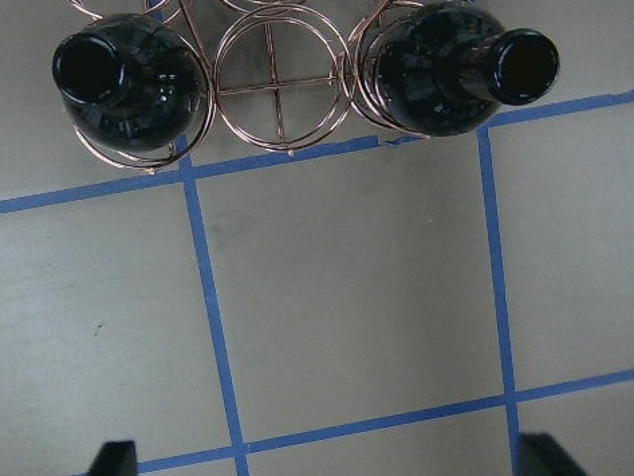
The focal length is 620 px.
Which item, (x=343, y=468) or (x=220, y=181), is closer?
(x=220, y=181)

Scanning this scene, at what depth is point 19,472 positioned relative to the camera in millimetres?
514

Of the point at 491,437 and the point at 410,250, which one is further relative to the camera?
the point at 491,437

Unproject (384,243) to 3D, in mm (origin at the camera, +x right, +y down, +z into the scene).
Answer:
(54, 4, 510)

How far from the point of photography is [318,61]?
1.551 ft

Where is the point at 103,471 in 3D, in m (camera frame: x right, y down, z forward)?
(-0.044, 0.048, 0.127)

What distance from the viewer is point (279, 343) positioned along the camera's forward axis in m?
0.517

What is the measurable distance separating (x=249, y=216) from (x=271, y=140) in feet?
0.207

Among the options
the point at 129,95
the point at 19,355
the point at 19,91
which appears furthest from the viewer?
the point at 19,355

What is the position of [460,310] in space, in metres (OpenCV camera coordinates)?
(0.120, 0.060, 0.529)

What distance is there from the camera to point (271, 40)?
0.463 m

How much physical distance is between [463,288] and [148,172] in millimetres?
274

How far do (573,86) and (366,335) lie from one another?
261 mm

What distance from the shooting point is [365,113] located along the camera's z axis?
47.0cm

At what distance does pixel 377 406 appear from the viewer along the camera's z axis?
1.766ft

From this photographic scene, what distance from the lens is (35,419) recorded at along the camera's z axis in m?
0.506

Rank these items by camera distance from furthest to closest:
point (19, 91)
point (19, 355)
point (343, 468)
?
point (343, 468)
point (19, 355)
point (19, 91)

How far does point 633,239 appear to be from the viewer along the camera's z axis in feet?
1.751

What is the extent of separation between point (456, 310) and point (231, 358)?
19.2 cm

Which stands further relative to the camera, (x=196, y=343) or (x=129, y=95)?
(x=196, y=343)

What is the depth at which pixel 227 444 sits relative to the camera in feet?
1.738

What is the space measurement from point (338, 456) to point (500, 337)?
172 millimetres

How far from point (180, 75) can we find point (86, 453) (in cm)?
35.8
